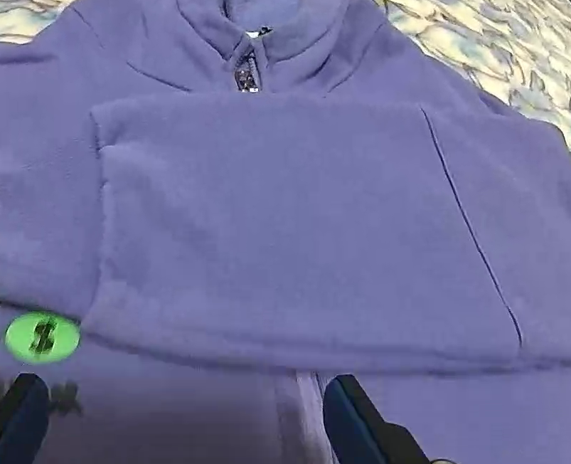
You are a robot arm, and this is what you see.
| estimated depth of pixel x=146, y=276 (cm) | 15.8 |
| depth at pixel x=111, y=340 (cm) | 14.6 |
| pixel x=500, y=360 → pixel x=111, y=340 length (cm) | 17.2 |
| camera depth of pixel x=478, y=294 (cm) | 19.6 |
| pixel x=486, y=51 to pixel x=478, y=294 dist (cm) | 30.1 |
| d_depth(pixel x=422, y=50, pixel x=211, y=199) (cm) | 12.7 |
